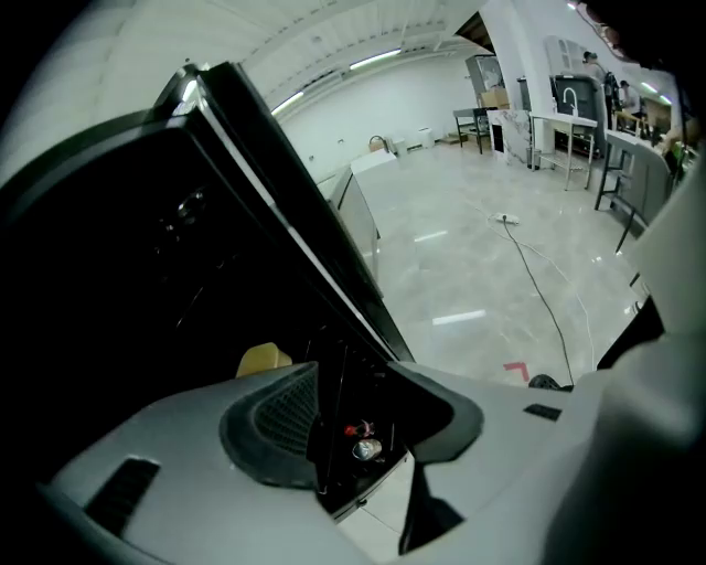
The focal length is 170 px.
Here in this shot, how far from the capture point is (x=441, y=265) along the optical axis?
1124 millimetres

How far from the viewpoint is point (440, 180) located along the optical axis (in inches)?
81.13

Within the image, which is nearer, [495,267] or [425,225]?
[495,267]

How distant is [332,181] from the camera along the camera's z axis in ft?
3.03

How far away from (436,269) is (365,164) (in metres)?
1.71

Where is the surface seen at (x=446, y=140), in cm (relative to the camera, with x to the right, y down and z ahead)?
(251.9, -390.2, 340.9)

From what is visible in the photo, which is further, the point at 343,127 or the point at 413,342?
the point at 343,127

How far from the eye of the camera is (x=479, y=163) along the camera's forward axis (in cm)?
199.6

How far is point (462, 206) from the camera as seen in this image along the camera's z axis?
1.46m

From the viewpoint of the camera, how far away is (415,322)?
3.105 ft

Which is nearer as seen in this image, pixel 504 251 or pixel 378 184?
pixel 504 251

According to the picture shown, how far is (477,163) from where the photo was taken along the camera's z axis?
79.48 inches

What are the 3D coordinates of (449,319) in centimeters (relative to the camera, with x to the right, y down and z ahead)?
(54.2, 21.1, 86.5)

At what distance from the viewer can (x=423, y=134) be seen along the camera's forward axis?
354.1 centimetres

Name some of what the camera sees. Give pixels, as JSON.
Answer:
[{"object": "rounded yellow container", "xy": [261, 359]}]

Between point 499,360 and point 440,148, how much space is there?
4.85 meters

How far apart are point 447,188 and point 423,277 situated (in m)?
1.56

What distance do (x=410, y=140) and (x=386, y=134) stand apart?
71.5 cm
